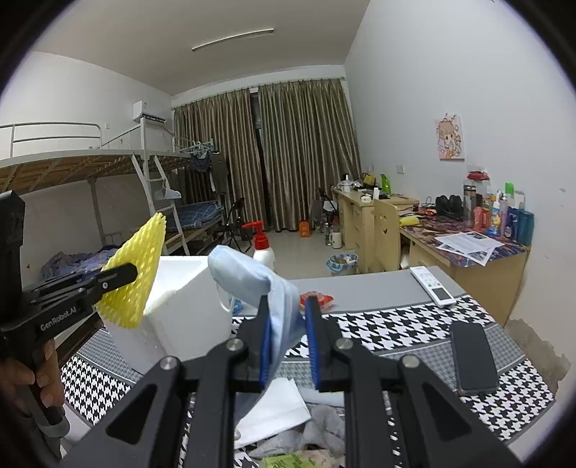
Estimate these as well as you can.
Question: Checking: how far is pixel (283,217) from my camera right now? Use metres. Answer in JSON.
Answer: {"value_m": 3.946}

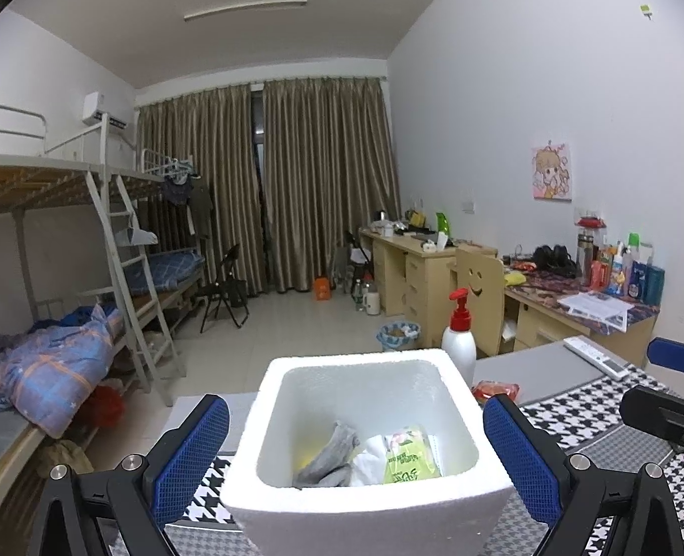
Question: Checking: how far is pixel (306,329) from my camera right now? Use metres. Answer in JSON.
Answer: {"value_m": 2.690}

